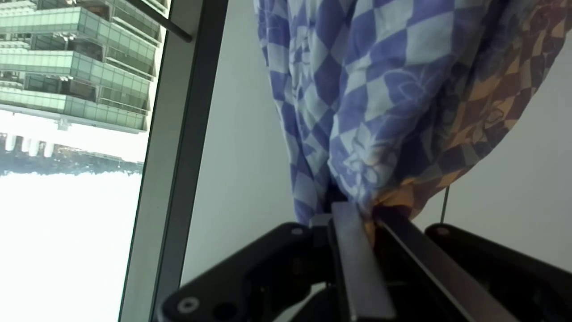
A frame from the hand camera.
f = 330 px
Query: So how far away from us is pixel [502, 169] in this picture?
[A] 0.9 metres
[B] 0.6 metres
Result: A
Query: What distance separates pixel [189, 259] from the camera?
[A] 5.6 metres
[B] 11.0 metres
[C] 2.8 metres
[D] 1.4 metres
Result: D
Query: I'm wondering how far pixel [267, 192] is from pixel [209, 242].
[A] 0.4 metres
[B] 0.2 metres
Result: A
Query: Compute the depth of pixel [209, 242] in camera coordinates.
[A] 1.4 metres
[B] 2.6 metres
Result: A
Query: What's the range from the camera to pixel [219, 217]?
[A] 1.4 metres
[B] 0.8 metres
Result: A
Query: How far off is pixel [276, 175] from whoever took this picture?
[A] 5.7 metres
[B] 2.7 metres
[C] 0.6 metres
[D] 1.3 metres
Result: D
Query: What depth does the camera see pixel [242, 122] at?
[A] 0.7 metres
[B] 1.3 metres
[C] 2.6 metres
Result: B
